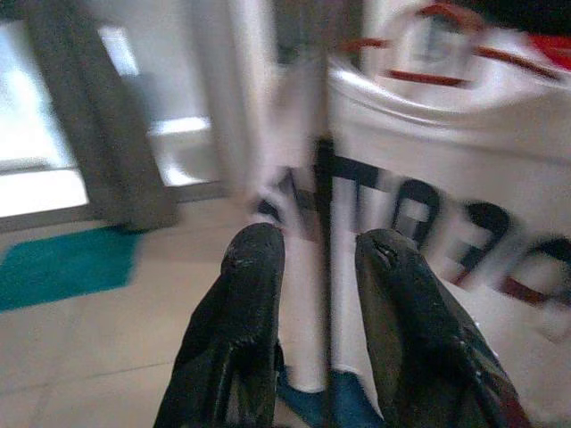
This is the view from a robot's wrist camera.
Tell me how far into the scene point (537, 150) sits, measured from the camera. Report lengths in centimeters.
29.6 cm
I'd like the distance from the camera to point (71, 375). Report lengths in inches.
36.3 in
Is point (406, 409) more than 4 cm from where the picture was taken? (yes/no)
Yes
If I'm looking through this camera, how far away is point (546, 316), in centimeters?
37.4 cm
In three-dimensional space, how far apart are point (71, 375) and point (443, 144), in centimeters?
102.4 cm
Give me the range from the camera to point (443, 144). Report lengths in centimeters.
33.7 cm
